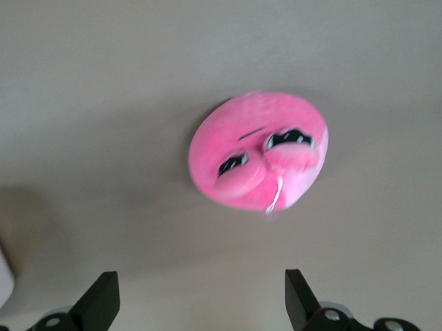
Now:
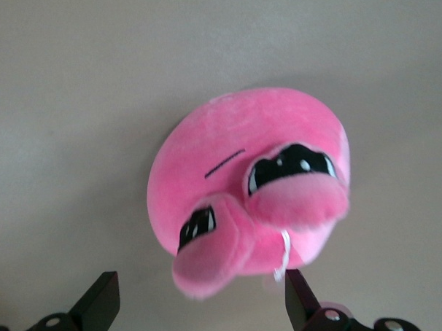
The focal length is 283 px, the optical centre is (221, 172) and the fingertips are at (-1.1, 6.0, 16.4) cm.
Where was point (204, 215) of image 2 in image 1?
[239, 157]
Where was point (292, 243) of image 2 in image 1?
[282, 187]
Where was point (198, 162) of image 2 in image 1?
[235, 130]
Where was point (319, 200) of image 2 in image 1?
[304, 156]
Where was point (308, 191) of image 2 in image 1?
[299, 153]
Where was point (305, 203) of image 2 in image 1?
[296, 156]
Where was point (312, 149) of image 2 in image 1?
[305, 133]
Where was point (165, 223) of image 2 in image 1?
[204, 165]
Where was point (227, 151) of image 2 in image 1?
[255, 127]
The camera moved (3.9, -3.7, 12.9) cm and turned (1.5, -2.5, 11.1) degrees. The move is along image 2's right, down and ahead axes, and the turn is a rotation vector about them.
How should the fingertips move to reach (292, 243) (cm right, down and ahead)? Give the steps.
Match in image 1: (282, 187)
Lens distortion: small
Corrected for the turn = (282, 187) rotated by (-1.5, 2.5, -11.1) degrees = (298, 181)
Parallax in y = 181 − 243 = -62 px
Pixels from centre = 181 − 172 = 9 px
Depth = (focal length × move down − pixels from centre × move ahead) ÷ parallax = (283 × (-3.7) − 9 × 12.9) ÷ (-62) = (-1047.1 − 116.1) ÷ (-62) = -1163.2 ÷ (-62) = 18.8 cm
Right of the camera = (x − centre x) × depth ÷ focal length = (292 − 221) × 18.8 ÷ 283 = 4.7 cm
Down from the camera = (y − centre y) × depth ÷ focal length = (243 − 172) × 18.8 ÷ 283 = 4.7 cm
Offset = (right, down, depth) − fingertips = (4.7, 4.7, 18.8) − (-1.1, 6.0, 16.4) = (5.8, -1.3, 2.4) cm
Between the fingers? no
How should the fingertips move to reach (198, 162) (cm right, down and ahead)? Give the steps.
Match in image 1: (235, 130)
Lens distortion: small
Corrected for the turn = (235, 130) rotated by (-1.5, 2.5, -11.1) degrees = (240, 134)
Parallax in x = 240 − 198 = 42 px
Pixels from centre = 240 − 221 = 19 px
Depth = (focal length × move right − pixels from centre × move ahead) ÷ parallax = (283 × 3.9 − 19 × 12.9) ÷ 42 = (1103.7 − 245.1) ÷ 42 = 858.6 ÷ 42 = 20.4 cm
Right of the camera = (x − centre x) × depth ÷ focal length = (198 − 221) × 20.4 ÷ 283 = -1.7 cm
Down from the camera = (y − centre y) × depth ÷ focal length = (162 − 172) × 20.4 ÷ 283 = -0.7 cm
Offset = (right, down, depth) − fingertips = (-1.7, -0.7, 20.4) − (-1.1, 6.0, 16.4) = (-0.6, -6.7, 4.0) cm
Between the fingers? no
